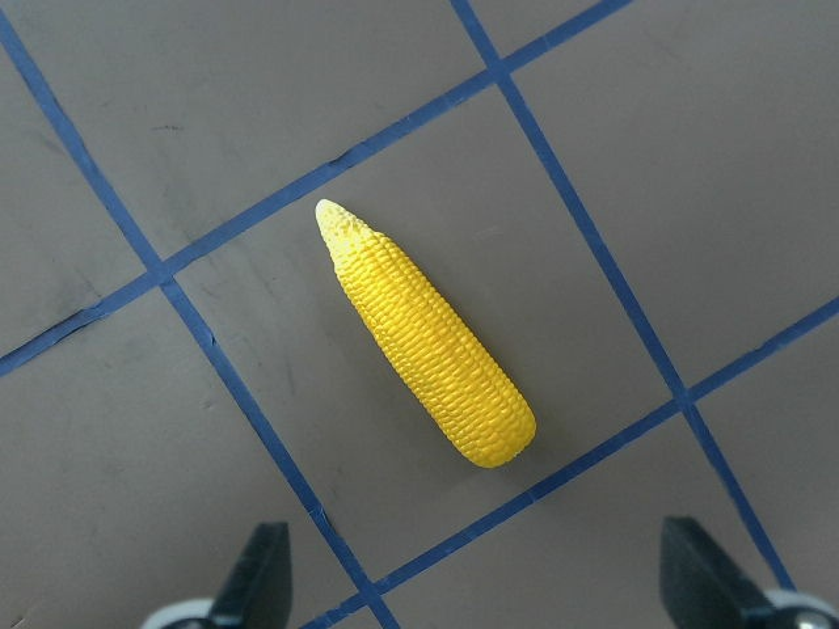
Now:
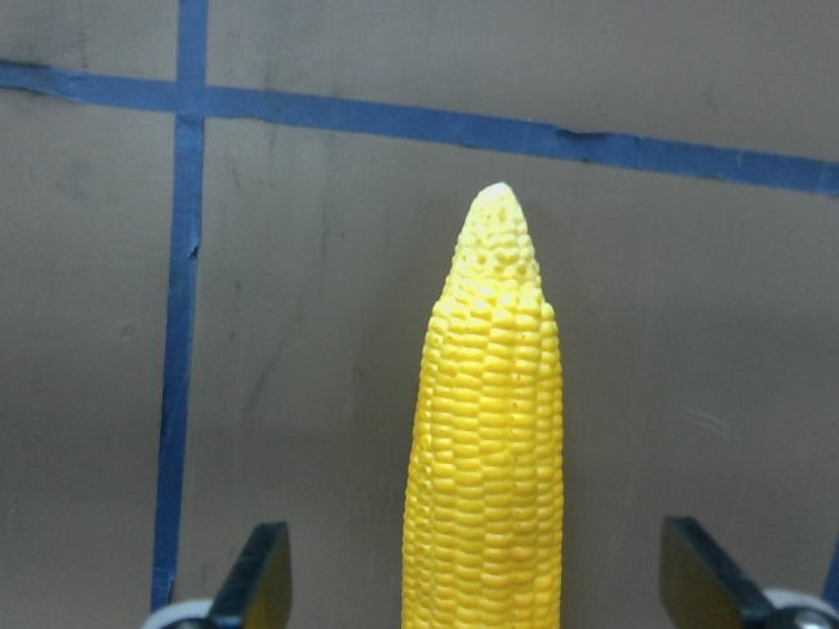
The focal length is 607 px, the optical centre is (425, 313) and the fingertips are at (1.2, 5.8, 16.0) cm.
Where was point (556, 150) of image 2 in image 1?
[335, 171]
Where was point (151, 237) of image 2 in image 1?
[188, 349]
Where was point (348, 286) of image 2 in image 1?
[293, 298]
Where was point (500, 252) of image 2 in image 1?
[340, 225]
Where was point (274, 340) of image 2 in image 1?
[280, 350]
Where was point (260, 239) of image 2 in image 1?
[238, 309]
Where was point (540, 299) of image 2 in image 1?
[371, 231]
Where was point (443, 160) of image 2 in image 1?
[291, 212]
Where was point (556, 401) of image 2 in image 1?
[410, 264]
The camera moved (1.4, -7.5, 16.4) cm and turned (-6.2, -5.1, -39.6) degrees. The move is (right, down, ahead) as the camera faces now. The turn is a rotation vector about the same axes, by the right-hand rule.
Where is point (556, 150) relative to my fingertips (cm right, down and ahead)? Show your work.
Same point in image 1: (335, 171)
Lens distortion: small
Without the rotation = (335, 171) rotated by (6.2, 5.1, 39.6) degrees = (520, 97)
Shift in y = 97 - 150 = -53 px
Pixels from centre = 97 - 313 = -216 px
Depth = (focal length * move down - pixels from centre * move ahead) / shift = (607 * (-7.5) - (-216) * 16.4) / (-53) = (-4552.5 - (-3542.4)) / (-53) = -1010.1 / (-53) = 19.1 cm
Right of the camera = (x - centre x) * depth / focal length = (556 - 425) * 19.1 / 607 = 4.1 cm
Down from the camera = (y - centre y) * depth / focal length = (150 - 313) * 19.1 / 607 = -5.1 cm
From the fingertips = (right, down, depth) - fingertips = (4.1, -5.1, 19.1) - (1.2, 5.8, 16.0) = (2.9, -10.9, 3.1) cm
Between the fingers? no
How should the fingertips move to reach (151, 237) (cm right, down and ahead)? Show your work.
Same point in image 1: (188, 349)
Lens distortion: small
Without the rotation = (188, 349) rotated by (6.2, 5.1, 39.6) degrees = (294, 149)
Shift in x = 294 - 151 = 143 px
Pixels from centre = 294 - 425 = -131 px
Depth = (focal length * move right - pixels from centre * move ahead) / shift = (607 * 1.4 - (-131) * 16.4) / 143 = (849.8 - (-2148.4)) / 143 = 2998.2 / 143 = 21.0 cm
Right of the camera = (x - centre x) * depth / focal length = (151 - 425) * 21.0 / 607 = -9.5 cm
Down from the camera = (y - centre y) * depth / focal length = (237 - 313) * 21.0 / 607 = -2.6 cm
From the fingertips = (right, down, depth) - fingertips = (-9.5, -2.6, 21.0) - (1.2, 5.8, 16.0) = (-10.7, -8.4, 5.0) cm
Between the fingers? no
